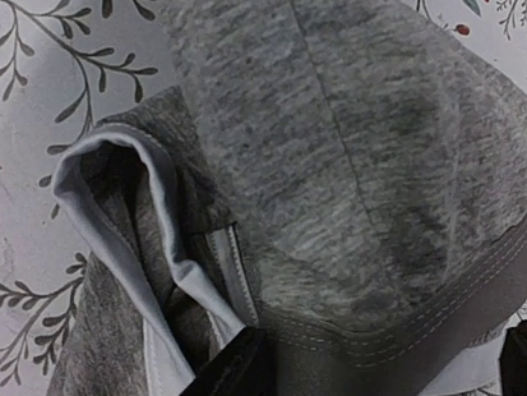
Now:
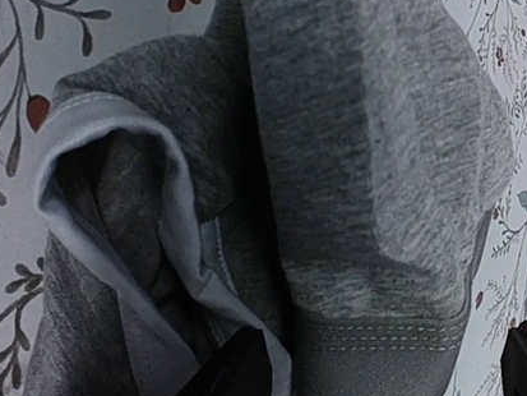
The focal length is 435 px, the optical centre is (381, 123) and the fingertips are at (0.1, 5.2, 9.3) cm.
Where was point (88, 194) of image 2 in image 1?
[122, 204]
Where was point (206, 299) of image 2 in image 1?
[185, 288]
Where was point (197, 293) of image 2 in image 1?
[177, 281]
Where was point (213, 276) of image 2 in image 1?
[195, 269]
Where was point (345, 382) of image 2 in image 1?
[302, 383]
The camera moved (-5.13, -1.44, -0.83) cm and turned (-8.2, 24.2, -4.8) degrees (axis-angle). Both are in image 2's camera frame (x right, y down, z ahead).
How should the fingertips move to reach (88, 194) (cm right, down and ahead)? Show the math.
Same point in image 1: (122, 204)
Lens distortion: large, but it has little effect on this depth
With the camera's turn undone = (122, 204) rotated by (8.2, -24.2, 4.8) degrees = (-237, 121)
Disparity in x = -237 − 88 = -325 px
Pixels from centre = -237 − 381 = -618 px
Depth = (focal length × move right − pixels from centre × move ahead) ÷ disparity = (435 × (-5.13) − (-618) × (-0.83)) ÷ (-325) = (-2231.55 − 512.94) ÷ (-325) = -2744.49 ÷ (-325) = 8.4 cm
Right of the camera ≈ -6.8 cm
Down from the camera ≈ 1.7 cm
From the fingertips = (right, down, depth) − fingertips = (-6.8, 1.7, 8.4) − (0.1, 5.2, 9.3) = (-6.9, -3.5, -0.9) cm
Would the fingertips close on that exact spot? no
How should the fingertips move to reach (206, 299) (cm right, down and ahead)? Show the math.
Same point in image 1: (185, 288)
Lens distortion: large, but it has little effect on this depth
With the camera's turn undone = (185, 288) rotated by (8.2, -24.2, 4.8) degrees = (-107, 235)
Disparity in x = -107 − 206 = -313 px
Pixels from centre = -107 − 381 = -488 px
Depth = (focal length × move right − pixels from centre × move ahead) ÷ disparity = (435 × (-5.13) − (-488) × (-0.83)) ÷ (-313) = (-2231.55 − 405.04) ÷ (-313) = -2636.59 ÷ (-313) = 8.4 cm
Right of the camera ≈ -3.8 cm
Down from the camera ≈ 3.8 cm
From the fingertips = (right, down, depth) − fingertips = (-3.8, 3.8, 8.4) − (0.1, 5.2, 9.3) = (-3.9, -1.4, -0.9) cm
Would the fingertips close on that exact spot? maybe
